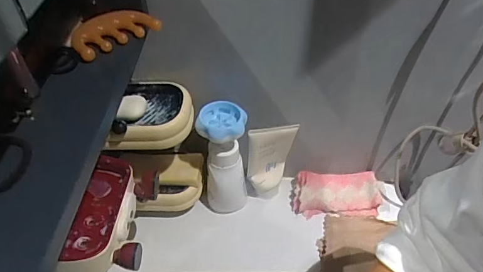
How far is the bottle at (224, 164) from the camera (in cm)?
63.0
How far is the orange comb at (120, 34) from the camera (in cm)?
44.7
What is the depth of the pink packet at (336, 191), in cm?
68.6
